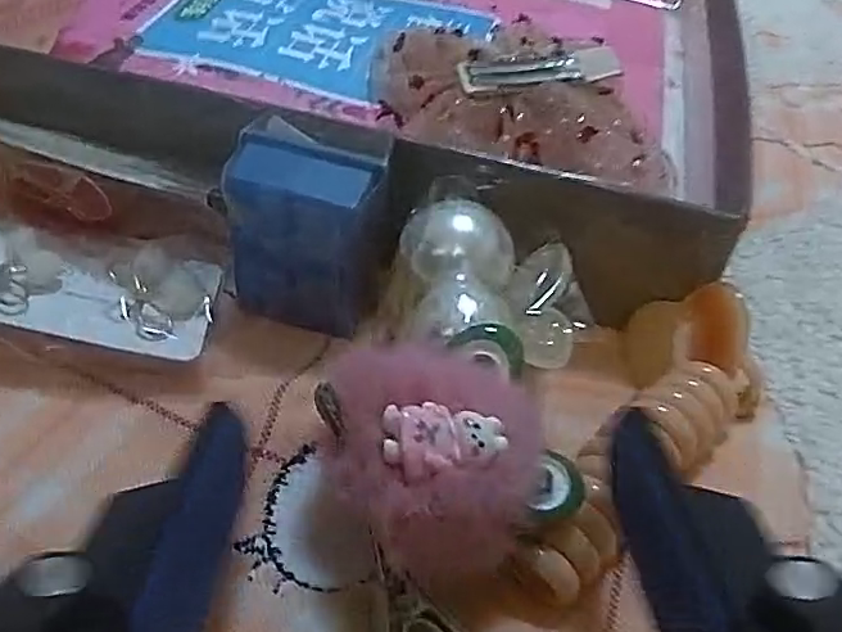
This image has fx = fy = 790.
What's the pink fluffy hair clip at <438, 441>'s width?
[A] 3 cm
[B] 2 cm
Answer: A
Quick one: depth of the pink fluffy hair clip at <438, 441>?
[A] 52 cm
[B] 18 cm
[C] 31 cm
[D] 11 cm
Answer: D
